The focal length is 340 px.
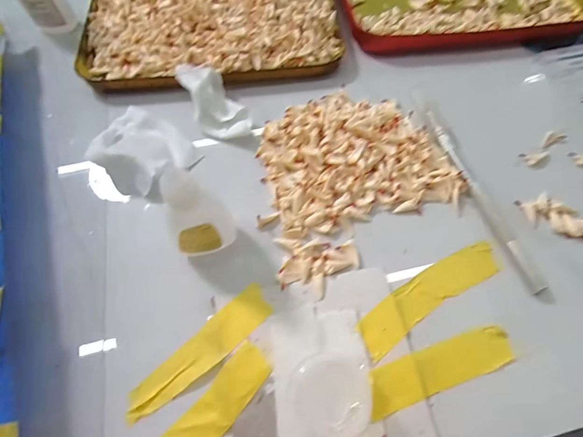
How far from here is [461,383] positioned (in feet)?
0.543

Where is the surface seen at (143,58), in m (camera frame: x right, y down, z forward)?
(-0.109, -0.118, 0.248)

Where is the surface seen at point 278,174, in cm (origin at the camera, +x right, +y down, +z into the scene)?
(-0.8, -2.8, 21.4)

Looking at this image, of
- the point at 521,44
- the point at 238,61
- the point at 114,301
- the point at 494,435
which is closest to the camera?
the point at 494,435

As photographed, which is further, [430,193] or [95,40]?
[95,40]

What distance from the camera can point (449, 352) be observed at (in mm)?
170

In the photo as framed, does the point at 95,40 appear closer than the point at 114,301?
No

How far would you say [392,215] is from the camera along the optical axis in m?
0.207

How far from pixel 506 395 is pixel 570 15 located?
302 millimetres

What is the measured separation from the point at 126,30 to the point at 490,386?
0.340 m

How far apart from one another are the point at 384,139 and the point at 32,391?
23.3cm

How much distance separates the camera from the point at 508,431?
0.517ft

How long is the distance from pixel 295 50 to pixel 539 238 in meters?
0.205

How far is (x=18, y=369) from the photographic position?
15.1 centimetres

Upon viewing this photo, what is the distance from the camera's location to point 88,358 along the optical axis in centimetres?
16.9

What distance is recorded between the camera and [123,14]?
0.893ft

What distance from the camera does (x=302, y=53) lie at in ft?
0.810

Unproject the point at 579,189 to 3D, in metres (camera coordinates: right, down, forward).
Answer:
(0.182, -0.018, 0.213)

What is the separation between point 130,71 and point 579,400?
0.334m

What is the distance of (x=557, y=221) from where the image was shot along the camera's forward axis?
0.658 ft

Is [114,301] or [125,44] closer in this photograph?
[114,301]

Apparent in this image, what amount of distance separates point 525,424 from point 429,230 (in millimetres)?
104

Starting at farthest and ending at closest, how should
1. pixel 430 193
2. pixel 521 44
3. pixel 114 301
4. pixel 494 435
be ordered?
pixel 521 44 → pixel 430 193 → pixel 114 301 → pixel 494 435
